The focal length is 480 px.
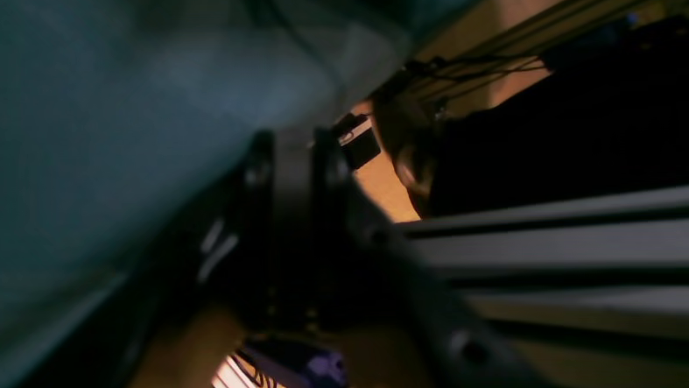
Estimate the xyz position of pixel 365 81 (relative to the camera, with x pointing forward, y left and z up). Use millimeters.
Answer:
(297, -12, 69)

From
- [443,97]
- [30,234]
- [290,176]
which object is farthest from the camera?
[443,97]

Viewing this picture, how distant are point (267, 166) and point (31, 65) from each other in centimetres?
15.4

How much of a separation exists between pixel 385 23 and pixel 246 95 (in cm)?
10.9

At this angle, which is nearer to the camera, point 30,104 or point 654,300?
point 654,300

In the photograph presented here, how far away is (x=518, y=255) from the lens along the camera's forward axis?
7.59 inches

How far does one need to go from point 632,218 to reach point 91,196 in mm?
210

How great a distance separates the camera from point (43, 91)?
189 mm

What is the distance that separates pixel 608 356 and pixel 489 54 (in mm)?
963

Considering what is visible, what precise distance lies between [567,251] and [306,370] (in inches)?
8.04

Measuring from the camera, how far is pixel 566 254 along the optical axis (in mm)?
179

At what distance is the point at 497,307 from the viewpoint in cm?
18.2

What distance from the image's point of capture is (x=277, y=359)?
335 mm

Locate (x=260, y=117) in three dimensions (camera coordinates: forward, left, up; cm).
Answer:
(24.4, 4.4, 3.9)

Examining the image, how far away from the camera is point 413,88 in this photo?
1270 millimetres

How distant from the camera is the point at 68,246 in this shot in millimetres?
188

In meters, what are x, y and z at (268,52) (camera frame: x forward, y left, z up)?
(0.250, 0.041, 0.075)

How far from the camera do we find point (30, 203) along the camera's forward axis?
0.181m

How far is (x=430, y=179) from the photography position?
1.360 m

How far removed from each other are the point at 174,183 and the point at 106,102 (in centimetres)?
4.6

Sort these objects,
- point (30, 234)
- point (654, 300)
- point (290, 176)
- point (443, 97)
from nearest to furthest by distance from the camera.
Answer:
point (290, 176) < point (654, 300) < point (30, 234) < point (443, 97)

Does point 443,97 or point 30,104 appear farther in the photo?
point 443,97
